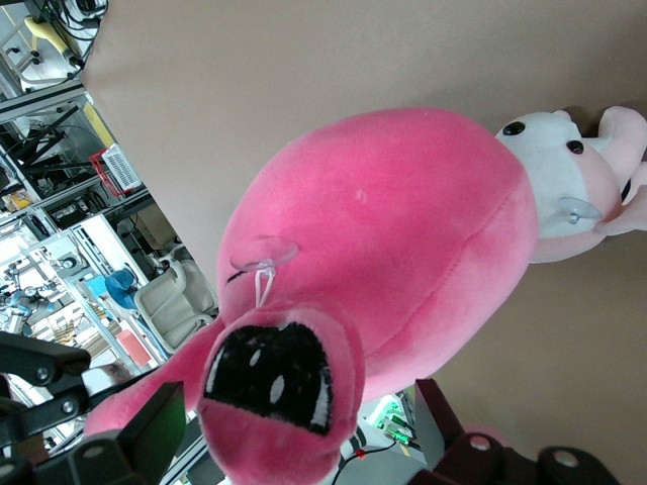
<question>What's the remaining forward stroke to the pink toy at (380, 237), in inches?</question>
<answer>0.4 inches</answer>
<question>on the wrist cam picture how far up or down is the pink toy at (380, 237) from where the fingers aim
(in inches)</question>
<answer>Up: 2.4 inches</answer>
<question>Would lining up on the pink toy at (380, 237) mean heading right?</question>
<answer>Yes</answer>
